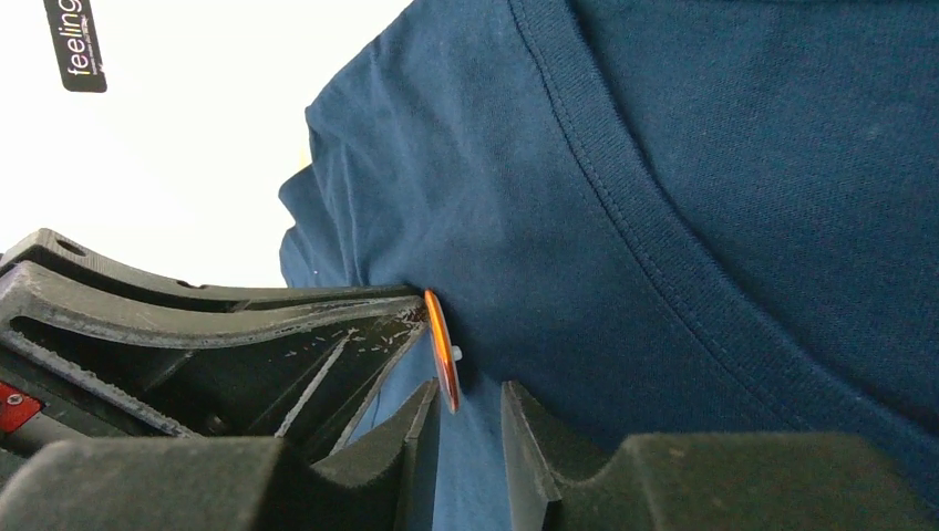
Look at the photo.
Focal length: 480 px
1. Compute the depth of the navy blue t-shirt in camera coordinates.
About 96 millimetres.
